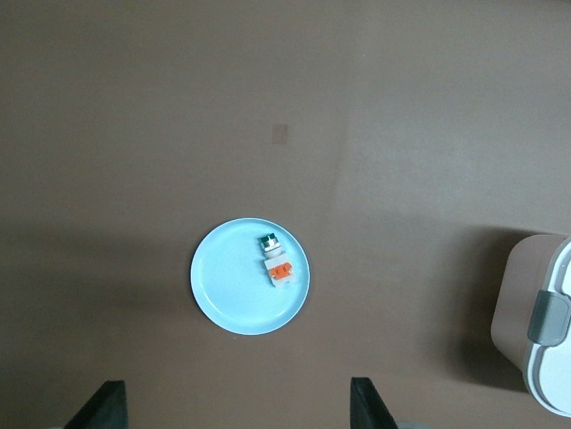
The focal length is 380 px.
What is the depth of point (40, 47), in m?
0.57
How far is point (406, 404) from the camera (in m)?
0.63
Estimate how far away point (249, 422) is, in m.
0.64
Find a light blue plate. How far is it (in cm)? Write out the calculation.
Pixel: (235, 291)
Edges: (191, 276), (309, 276)
Apparent span = 309 − 191 = 118 px
True span ≈ 18.4 cm
Distance = focal length × true span / apparent span = 380 × 18.4 / 118 = 59.3 cm
